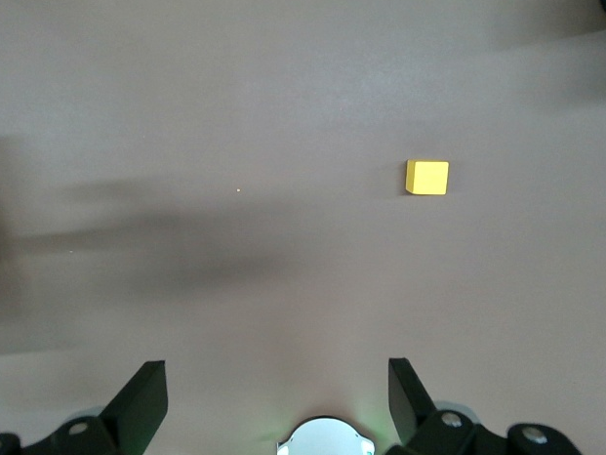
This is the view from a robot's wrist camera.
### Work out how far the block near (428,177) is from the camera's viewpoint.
About 56.0 centimeters

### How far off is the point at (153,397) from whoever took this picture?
About 13.8 centimeters

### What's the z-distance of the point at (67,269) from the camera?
About 65.6 centimeters

